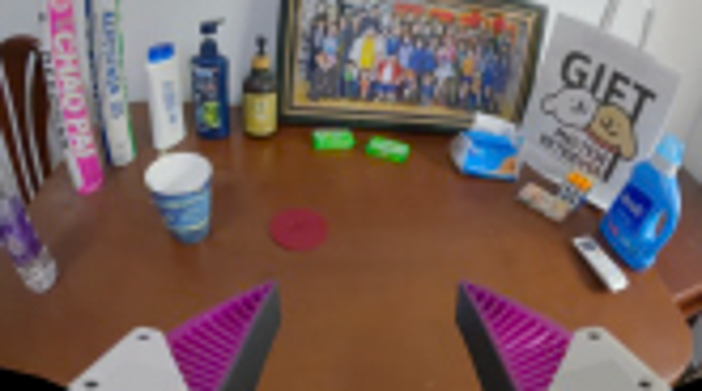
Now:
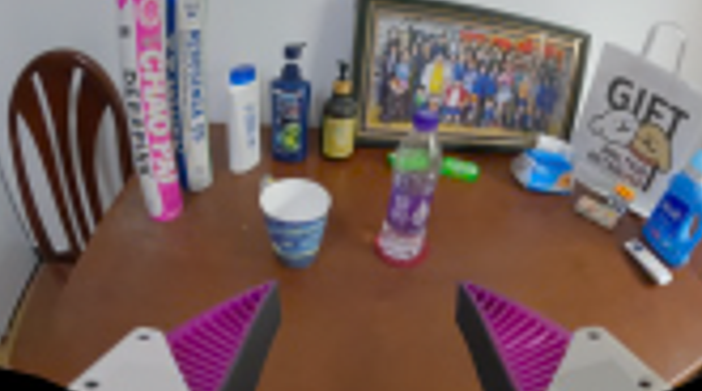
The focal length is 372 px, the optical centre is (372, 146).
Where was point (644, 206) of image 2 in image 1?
[603, 197]
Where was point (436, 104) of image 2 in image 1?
[367, 79]
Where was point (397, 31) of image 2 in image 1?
[325, 5]
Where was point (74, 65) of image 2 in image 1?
[30, 51]
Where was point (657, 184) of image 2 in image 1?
[619, 173]
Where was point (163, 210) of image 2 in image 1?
[83, 184]
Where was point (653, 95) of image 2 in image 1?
[613, 72]
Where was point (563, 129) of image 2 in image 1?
[516, 110]
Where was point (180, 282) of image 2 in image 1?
[85, 251]
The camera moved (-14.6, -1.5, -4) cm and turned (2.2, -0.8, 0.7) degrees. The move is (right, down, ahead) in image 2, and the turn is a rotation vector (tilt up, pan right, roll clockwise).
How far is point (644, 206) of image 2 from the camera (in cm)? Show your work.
In image 1: (603, 197)
Lens distortion: too large to triangulate
Estimated depth ≈ 69.8 cm
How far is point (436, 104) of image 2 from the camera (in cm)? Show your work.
In image 1: (367, 79)
Lens distortion: small
With the camera's turn undone = (367, 79) rotated by (-2.2, 0.8, -0.7) degrees = (371, 94)
Parallax in x = 371 − 436 = -65 px
Pixels from centre = 371 − 372 = -1 px
Depth = (focal length × move right − pixels from centre × move ahead) / parallax = (372 × (-14.6) − (-1) × (-4)) / (-65) = (-5431.2 − 4) / (-65) = -5435.2 / (-65) = 83.6 cm
